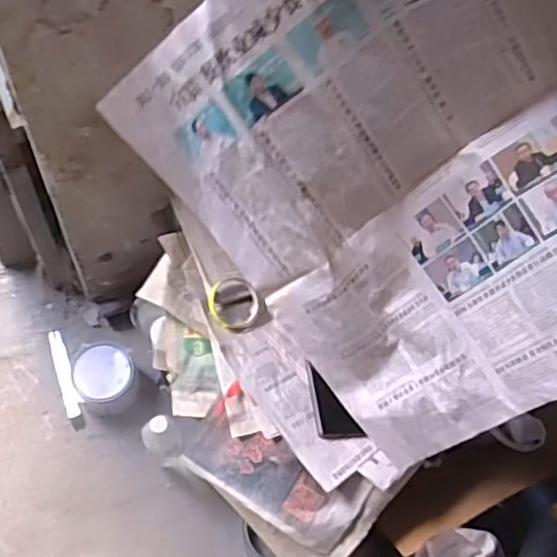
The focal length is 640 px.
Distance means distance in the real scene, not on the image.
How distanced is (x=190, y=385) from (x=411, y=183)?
0.51 metres

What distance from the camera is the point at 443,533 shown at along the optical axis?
3.251ft

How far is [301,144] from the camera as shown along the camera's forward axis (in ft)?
2.13

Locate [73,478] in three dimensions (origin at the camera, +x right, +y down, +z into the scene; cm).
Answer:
(-43.1, 42.1, 130.0)

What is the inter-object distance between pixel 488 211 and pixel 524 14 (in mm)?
417

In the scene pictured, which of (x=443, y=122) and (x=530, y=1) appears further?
(x=530, y=1)

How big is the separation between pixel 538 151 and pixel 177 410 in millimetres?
650

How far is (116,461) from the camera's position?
1309mm

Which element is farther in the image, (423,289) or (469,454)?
(469,454)

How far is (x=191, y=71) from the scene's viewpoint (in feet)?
2.06

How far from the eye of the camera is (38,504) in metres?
1.27

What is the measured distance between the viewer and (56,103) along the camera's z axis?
0.95 m

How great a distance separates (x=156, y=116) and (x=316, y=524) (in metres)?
0.65

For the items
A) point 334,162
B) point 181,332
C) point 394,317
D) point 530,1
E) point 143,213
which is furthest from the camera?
point 143,213

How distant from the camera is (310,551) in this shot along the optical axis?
38.18 inches

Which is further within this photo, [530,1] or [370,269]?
[530,1]

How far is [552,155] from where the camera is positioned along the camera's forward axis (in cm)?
65.3

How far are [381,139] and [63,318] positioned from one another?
3.412ft

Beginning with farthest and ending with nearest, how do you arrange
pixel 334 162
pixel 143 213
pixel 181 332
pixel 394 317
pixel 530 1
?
1. pixel 143 213
2. pixel 181 332
3. pixel 530 1
4. pixel 394 317
5. pixel 334 162

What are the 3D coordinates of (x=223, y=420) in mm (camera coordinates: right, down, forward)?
(-86, 221, 974)

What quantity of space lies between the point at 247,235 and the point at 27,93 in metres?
0.44

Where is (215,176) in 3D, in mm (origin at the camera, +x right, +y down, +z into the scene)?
(-67, -105, 677)

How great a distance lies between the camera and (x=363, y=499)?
967 millimetres
